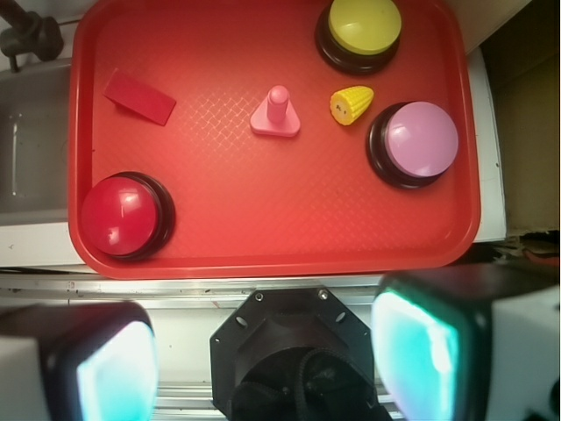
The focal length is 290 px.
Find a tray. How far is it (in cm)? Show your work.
Location: (264, 220)
Opposite edges: (69, 139), (474, 139)
Size in pixels = 474 - 69 = 405 px
Physical size ≈ 41.4 cm
Depth = focal length × physical size / size in pixels = 290 × 41.4 / 405 = 29.6 cm
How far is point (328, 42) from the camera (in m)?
0.285
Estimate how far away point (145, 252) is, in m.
0.272
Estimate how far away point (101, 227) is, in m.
0.257
